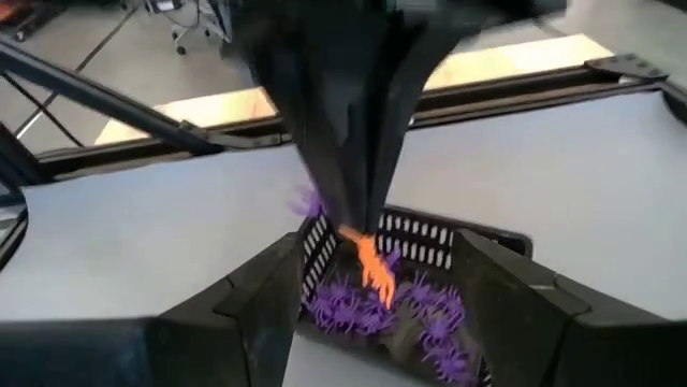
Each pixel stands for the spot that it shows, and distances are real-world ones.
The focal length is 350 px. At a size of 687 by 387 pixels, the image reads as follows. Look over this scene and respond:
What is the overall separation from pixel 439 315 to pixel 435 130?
222mm

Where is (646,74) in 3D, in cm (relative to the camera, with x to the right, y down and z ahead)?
(36.4, -14.1, 41.4)

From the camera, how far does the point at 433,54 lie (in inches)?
4.04

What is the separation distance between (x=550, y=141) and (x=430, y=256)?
0.203 m

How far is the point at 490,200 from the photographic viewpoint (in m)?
0.320

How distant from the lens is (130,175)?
1.324 feet

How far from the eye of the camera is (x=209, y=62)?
2246 mm

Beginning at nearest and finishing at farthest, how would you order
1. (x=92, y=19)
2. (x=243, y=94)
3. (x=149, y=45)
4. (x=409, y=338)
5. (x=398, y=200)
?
(x=409, y=338) < (x=398, y=200) < (x=243, y=94) < (x=149, y=45) < (x=92, y=19)

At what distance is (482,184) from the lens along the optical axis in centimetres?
33.5

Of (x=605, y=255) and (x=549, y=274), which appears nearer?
(x=549, y=274)

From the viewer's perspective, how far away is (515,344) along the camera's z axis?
7.3 centimetres

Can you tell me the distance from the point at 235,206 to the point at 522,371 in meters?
0.312

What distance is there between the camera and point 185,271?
300mm

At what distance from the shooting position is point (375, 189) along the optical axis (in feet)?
0.365

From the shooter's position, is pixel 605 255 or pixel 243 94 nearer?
pixel 605 255

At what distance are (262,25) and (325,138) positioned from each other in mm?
38

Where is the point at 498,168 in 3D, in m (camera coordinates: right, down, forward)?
(0.156, -0.025, 0.347)

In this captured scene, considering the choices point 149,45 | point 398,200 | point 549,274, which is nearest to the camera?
point 549,274

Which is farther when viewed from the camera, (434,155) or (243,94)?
(243,94)

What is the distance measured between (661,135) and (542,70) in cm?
15.2

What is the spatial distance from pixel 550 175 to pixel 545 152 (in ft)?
0.117

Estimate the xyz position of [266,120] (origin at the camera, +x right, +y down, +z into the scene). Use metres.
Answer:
(-0.088, -0.085, 0.411)

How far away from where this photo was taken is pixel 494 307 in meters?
0.081
